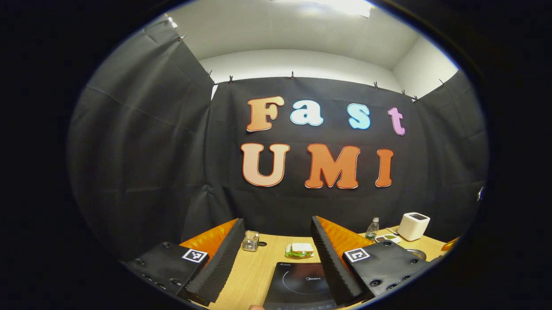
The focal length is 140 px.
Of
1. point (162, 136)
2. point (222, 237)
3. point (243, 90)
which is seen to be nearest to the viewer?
point (222, 237)

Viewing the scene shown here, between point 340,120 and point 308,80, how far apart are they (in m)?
0.479

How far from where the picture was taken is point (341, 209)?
77.1 cm

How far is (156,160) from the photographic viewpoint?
497mm

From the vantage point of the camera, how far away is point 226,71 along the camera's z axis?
118.0cm

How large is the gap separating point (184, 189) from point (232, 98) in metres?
0.881

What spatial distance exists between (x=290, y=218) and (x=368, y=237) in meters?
0.503

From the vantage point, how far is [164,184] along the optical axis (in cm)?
53.1

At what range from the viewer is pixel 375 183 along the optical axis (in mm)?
764

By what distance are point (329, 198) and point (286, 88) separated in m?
0.959

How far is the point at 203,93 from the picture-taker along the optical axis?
887 millimetres

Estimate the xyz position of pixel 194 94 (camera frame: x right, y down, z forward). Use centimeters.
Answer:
(-55.7, -47.9, 77.2)

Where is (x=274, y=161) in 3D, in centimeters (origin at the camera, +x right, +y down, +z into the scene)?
(-0.7, 4.7, 88.9)

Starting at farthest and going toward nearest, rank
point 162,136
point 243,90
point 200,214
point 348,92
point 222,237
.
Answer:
point 243,90, point 348,92, point 200,214, point 162,136, point 222,237

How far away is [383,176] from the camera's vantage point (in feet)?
2.497

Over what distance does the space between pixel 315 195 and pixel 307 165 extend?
0.222 meters

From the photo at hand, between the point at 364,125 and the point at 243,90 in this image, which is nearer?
the point at 364,125

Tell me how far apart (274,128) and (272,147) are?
0.478 ft

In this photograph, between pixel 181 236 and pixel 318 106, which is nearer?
pixel 181 236

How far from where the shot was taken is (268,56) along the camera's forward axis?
120.2cm

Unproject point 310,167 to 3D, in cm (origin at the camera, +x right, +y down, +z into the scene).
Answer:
(21.3, 8.9, 84.6)

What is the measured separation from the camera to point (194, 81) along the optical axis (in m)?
0.737

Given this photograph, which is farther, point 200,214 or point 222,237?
point 200,214
